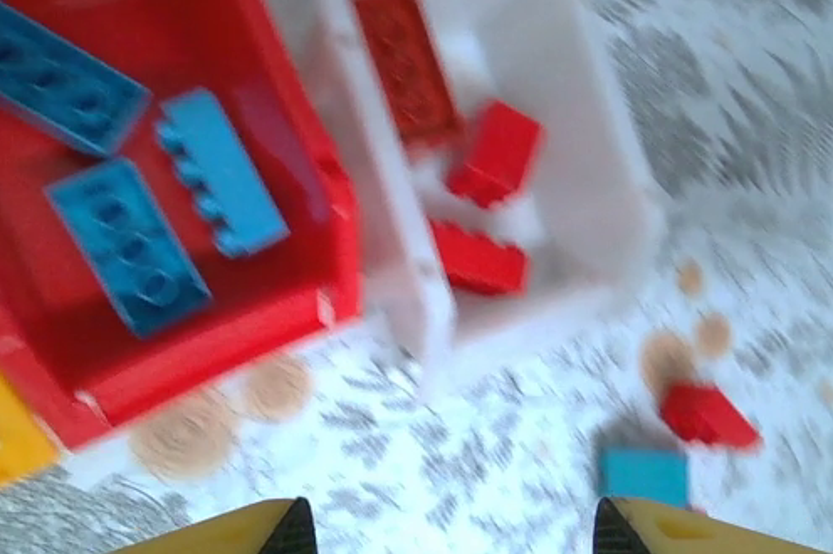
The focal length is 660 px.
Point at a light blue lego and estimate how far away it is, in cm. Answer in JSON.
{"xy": [64, 91], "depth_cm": 24.6}
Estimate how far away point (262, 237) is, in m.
0.259
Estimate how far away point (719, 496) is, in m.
0.384
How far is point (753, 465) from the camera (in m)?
0.397
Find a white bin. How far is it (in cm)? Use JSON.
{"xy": [516, 41], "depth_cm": 32.2}
